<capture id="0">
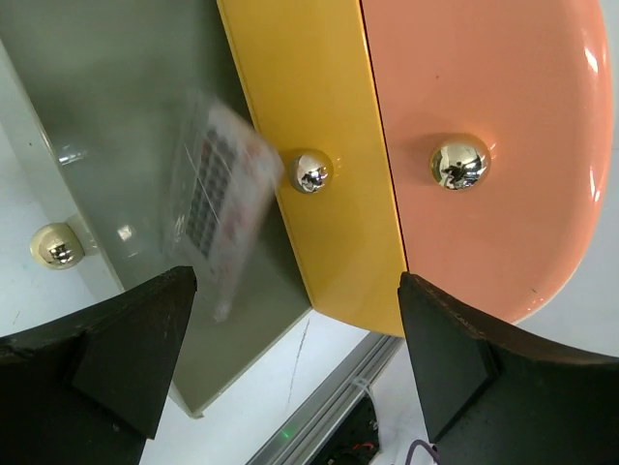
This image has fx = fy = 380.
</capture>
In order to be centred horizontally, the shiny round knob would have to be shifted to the right.
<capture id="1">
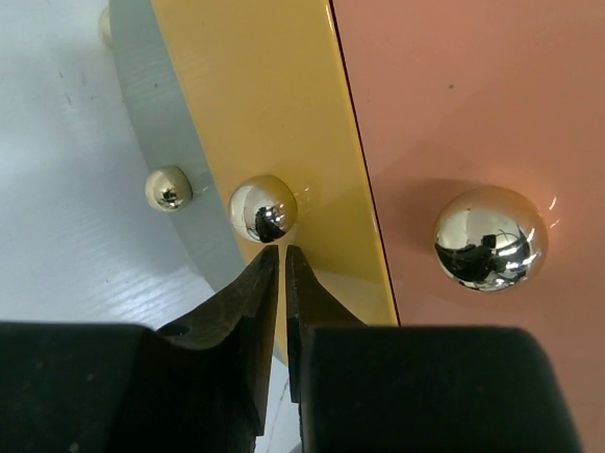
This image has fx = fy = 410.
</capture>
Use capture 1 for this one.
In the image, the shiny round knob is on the right.
